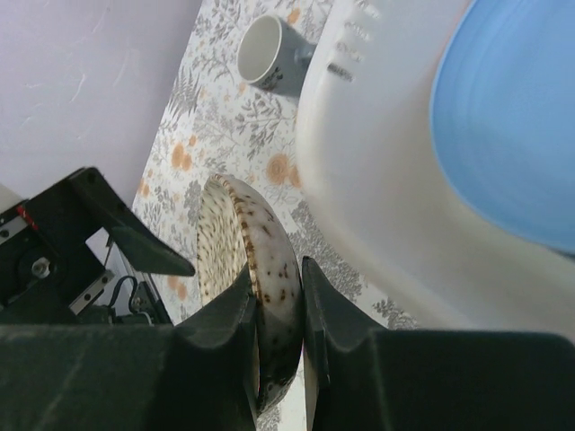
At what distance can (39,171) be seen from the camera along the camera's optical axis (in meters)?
0.680

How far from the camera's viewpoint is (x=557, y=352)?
3.3 cm

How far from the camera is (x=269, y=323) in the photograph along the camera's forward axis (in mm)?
102

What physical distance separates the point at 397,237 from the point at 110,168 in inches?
28.23

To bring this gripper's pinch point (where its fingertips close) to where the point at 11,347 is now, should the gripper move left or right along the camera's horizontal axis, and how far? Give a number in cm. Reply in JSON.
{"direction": "left", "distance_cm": 2.4}

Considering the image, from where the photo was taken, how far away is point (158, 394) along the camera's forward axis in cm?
3.1

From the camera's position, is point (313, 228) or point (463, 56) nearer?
point (463, 56)

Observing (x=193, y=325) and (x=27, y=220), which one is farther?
(x=27, y=220)

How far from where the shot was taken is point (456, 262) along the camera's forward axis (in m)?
0.206

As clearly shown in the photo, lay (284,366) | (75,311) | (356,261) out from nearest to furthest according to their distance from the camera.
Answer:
(284,366), (356,261), (75,311)

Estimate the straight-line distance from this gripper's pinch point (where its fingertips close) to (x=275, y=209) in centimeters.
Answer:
28.9

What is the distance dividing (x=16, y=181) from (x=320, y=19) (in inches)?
25.02

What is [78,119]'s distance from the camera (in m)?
0.665

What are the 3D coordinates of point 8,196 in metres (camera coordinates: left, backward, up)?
(0.206, -0.258, 0.017)

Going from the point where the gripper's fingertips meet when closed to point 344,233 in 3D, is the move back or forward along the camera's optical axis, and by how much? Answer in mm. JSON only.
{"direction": "forward", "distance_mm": 32}

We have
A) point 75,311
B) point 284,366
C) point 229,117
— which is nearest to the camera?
point 284,366

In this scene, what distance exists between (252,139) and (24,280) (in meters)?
0.310

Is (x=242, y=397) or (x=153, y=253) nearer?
(x=242, y=397)

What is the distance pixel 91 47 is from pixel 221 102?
275mm

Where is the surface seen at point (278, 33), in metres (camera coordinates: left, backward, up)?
(0.008, -0.333, 0.176)

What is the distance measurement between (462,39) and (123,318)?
2.070 ft

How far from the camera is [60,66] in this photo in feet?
1.981

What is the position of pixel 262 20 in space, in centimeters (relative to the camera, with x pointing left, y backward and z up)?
(2.5, -34.5, 19.6)

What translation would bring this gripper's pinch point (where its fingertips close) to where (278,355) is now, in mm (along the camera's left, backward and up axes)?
(1, 45, -21)

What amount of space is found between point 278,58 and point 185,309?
416mm

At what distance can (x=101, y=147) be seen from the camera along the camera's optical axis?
71.6 centimetres

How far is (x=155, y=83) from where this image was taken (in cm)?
70.2
